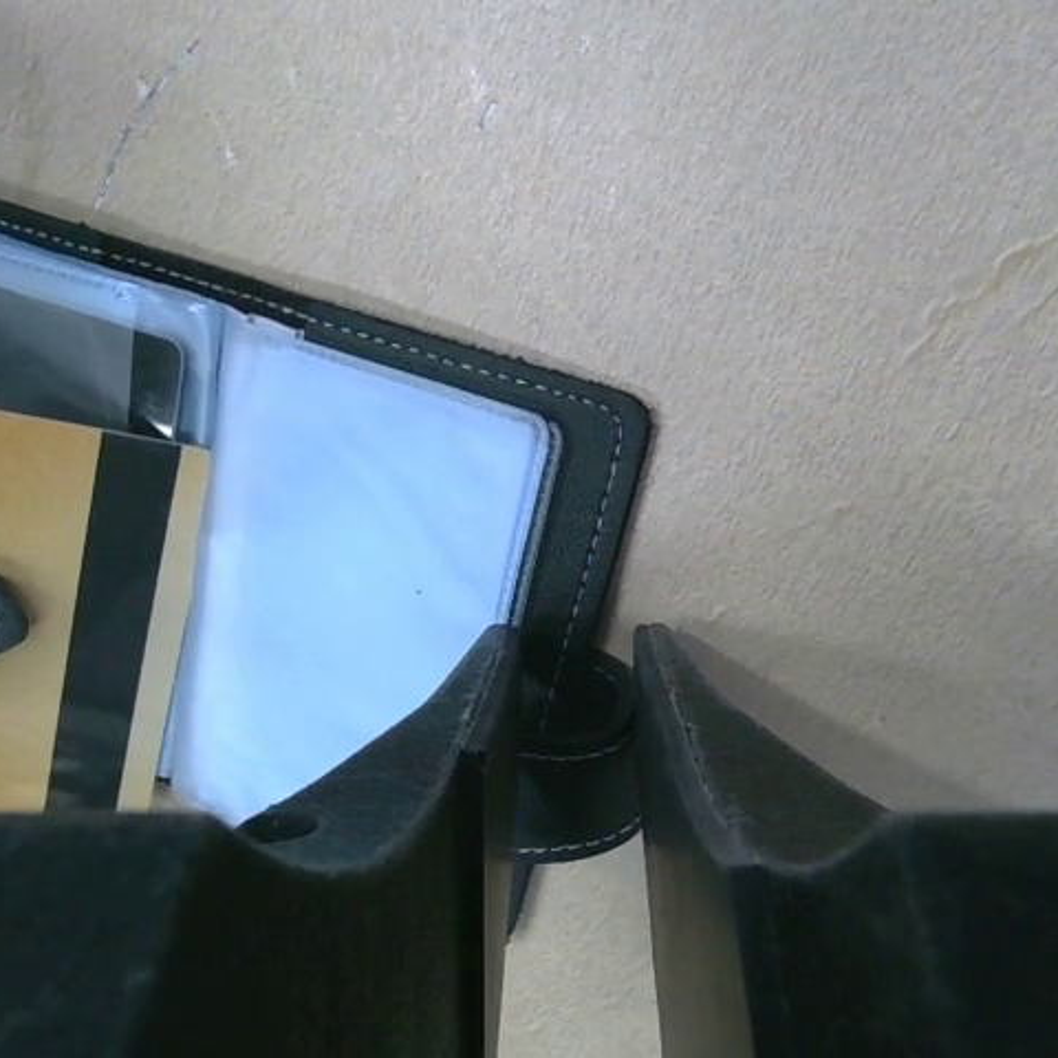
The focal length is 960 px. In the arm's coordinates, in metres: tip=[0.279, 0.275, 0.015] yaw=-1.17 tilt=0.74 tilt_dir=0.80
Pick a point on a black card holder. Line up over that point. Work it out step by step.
Black card holder: at (578, 805)
Going straight down, the gripper lands at: (580, 638)
Gap right in the image ≈ 0.000 m
Gap up in the image ≈ -0.028 m
Image right, in the arm's axes = (cos(yaw), sin(yaw)) = (cos(-1.17), sin(-1.17)) = (0.390, -0.921)
Image up, in the arm's axes = (-sin(yaw), cos(yaw)) = (0.921, 0.390)
Move = gap right · image right + gap up · image up = 0.000 · (0.390, -0.921) + (-0.028) · (0.921, 0.390) = (-0.026, -0.011) m
New position = tip + move = (0.279, 0.275) + (-0.026, -0.011) = (0.253, 0.264) m
Distance to move = √((-0.026)² + (-0.011)²) = 0.028 m
Lined up already (within 0.02 m)? 0.028 ≥ 0.02, so no
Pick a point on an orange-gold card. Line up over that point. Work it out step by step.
Orange-gold card: at (58, 505)
Going straight down, the gripper lands at: (580, 638)
Gap right in the image ≈ -0.088 m
Gap up in the image ≈ 0.018 m
Image right, in the arm's axes = (cos(yaw), sin(yaw)) = (cos(-1.17), sin(-1.17)) = (0.390, -0.921)
Image up, in the arm's axes = (-sin(yaw), cos(yaw)) = (0.921, 0.390)
Move = gap right · image right + gap up · image up = -0.088 · (0.390, -0.921) + 0.018 · (0.921, 0.390) = (-0.018, 0.088) m
New position = tip + move = (0.279, 0.275) + (-0.018, 0.088) = (0.261, 0.363) m
Distance to move = √((-0.018)² + 0.088²) = 0.090 m
Lined up already (within 0.02 m)? 0.090 ≥ 0.02, so no
